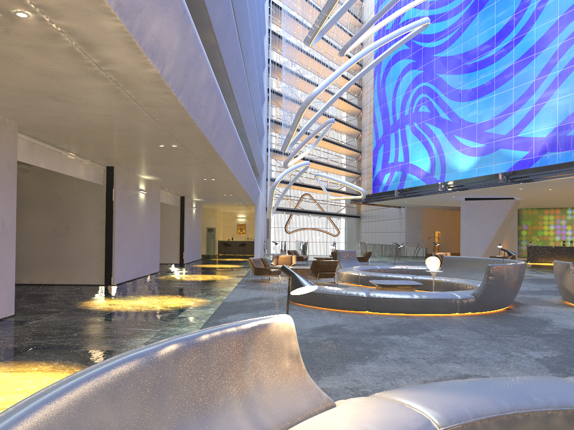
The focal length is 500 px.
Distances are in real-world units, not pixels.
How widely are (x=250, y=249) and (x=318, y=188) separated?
15.4 metres

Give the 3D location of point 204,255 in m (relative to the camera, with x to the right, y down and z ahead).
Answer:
(-6.10, 1.72, 36.93)

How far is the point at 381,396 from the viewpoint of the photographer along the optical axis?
11.1 feet

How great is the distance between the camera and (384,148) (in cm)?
3857

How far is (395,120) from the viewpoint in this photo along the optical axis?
37100 millimetres

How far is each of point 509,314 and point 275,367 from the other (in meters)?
8.09

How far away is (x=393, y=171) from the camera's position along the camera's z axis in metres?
37.3

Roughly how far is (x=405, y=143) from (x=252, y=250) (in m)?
13.7

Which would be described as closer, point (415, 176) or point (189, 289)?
point (189, 289)

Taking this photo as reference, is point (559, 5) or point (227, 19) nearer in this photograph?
point (227, 19)

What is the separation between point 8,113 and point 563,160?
22.7 m

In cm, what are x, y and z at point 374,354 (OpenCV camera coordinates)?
(110, 155, 627)

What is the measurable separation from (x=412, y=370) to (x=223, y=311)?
486 centimetres

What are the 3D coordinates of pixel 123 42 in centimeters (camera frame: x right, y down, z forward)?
(-168, -194, 510)

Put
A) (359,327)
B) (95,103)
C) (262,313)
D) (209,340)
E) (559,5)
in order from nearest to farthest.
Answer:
1. (209,340)
2. (95,103)
3. (359,327)
4. (262,313)
5. (559,5)

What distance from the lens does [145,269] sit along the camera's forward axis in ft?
57.9

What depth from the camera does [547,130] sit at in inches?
934

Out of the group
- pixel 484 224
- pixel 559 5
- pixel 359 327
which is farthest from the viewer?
pixel 484 224

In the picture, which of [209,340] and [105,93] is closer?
[209,340]

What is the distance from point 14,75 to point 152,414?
5718mm

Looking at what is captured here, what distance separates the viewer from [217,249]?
127 feet

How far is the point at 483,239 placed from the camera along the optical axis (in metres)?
31.3

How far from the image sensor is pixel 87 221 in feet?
46.9
